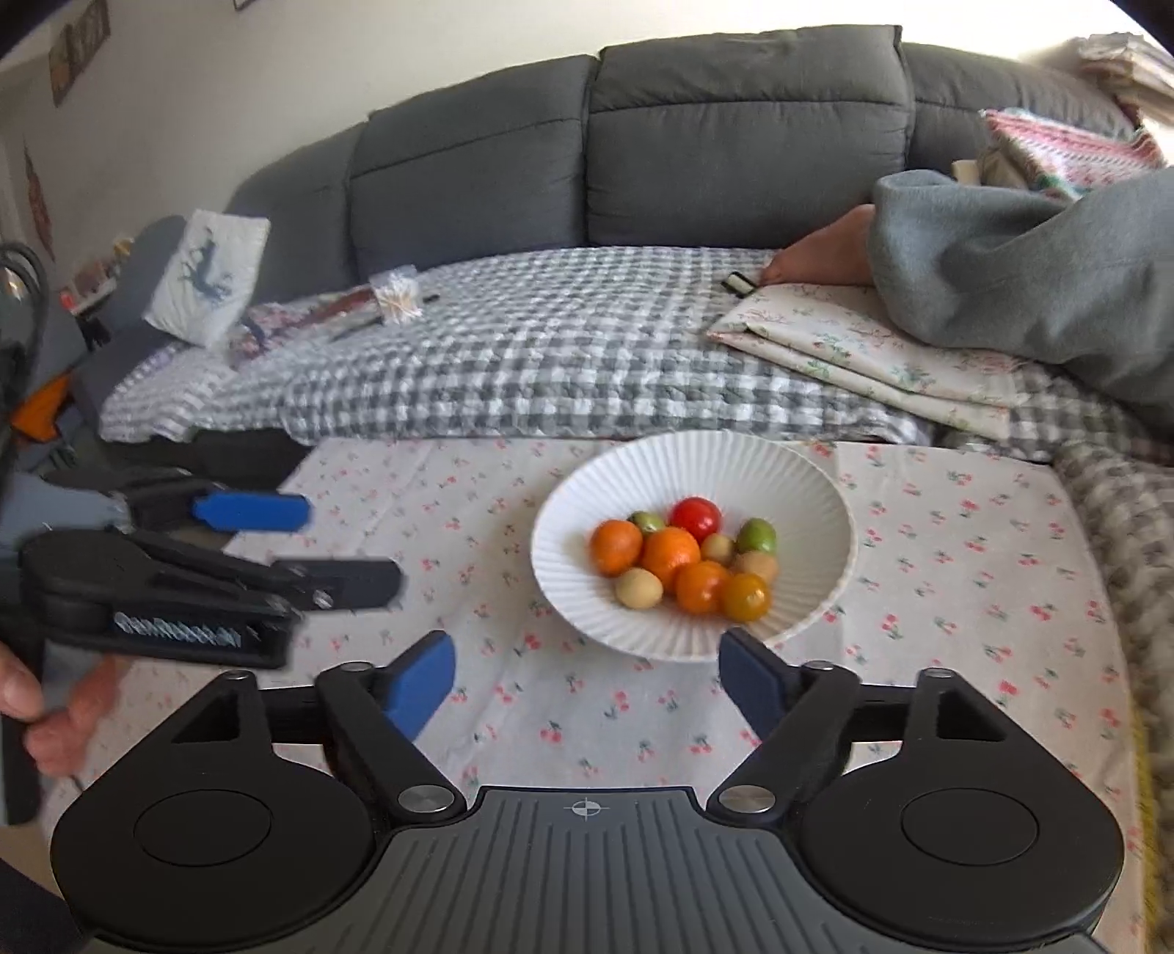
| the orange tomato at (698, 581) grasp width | 3 cm |
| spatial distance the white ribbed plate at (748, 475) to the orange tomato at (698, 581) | 12 cm |
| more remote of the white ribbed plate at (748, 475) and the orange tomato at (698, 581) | the white ribbed plate |
